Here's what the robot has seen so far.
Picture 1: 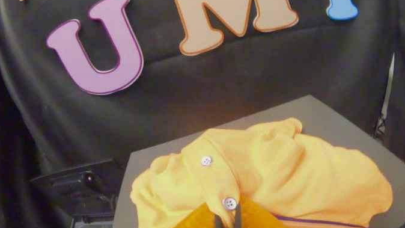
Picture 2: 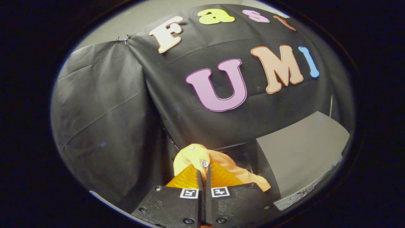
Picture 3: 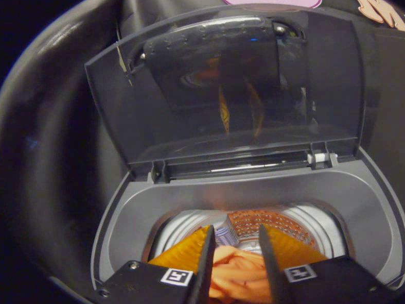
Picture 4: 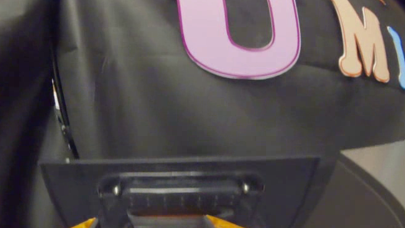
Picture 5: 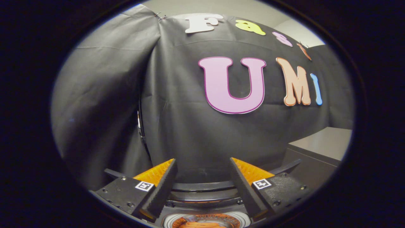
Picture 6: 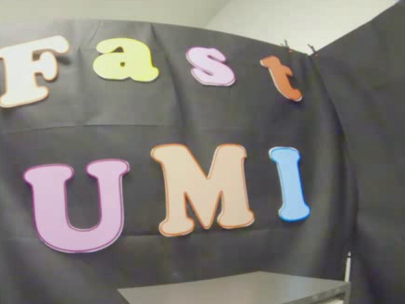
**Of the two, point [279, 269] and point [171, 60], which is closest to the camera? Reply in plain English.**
Point [279, 269], by the look of it.

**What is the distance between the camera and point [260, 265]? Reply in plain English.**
Roughly 0.846 metres.

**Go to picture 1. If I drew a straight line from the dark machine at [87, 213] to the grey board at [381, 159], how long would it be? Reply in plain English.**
About 0.704 metres, straight-line.

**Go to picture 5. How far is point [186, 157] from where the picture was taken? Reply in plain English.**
0.447 metres or so.

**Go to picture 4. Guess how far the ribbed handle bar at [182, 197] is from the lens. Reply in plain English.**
It's roughly 0.196 metres from the lens.

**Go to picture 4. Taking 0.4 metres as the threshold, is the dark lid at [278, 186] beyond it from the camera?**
No.

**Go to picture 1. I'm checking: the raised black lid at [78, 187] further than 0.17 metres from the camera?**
Yes.

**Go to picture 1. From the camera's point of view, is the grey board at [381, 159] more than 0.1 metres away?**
Yes.

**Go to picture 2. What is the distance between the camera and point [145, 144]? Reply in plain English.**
About 0.455 metres from the camera.

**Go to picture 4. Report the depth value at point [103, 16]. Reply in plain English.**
It's about 0.367 metres away.

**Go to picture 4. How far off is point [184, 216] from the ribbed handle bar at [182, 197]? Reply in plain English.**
About 0.036 metres.

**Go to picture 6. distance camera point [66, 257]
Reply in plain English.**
That's 0.649 metres.

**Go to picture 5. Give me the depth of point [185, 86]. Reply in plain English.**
I'd estimate 0.428 metres.

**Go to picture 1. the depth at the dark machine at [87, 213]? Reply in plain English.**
I'd estimate 0.445 metres.

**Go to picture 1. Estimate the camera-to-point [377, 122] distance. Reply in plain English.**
Close to 0.703 metres.

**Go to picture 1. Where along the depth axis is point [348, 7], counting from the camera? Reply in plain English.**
The camera is 0.404 metres from point [348, 7].

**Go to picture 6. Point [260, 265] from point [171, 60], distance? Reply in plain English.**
Straight line: 0.779 metres.

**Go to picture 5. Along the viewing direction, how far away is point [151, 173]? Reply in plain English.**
0.091 metres from the camera.

